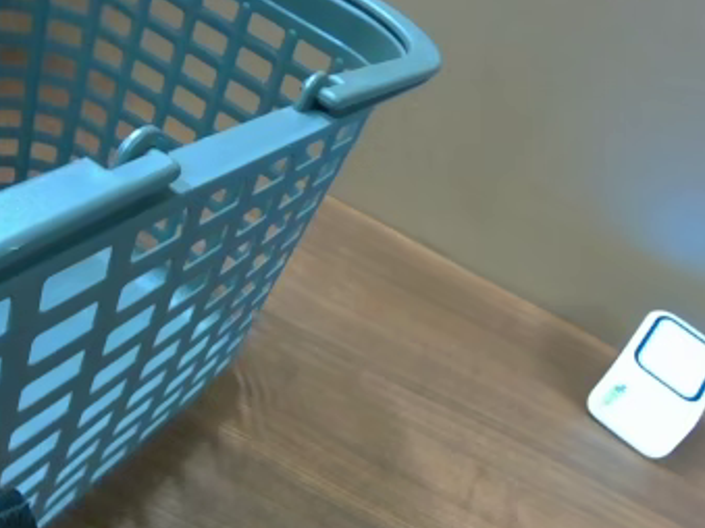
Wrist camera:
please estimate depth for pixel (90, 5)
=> 0.465m.
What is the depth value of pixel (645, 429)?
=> 0.607m.
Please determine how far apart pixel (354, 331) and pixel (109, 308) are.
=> 0.388m.
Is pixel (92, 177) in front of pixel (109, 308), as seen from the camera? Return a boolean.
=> True
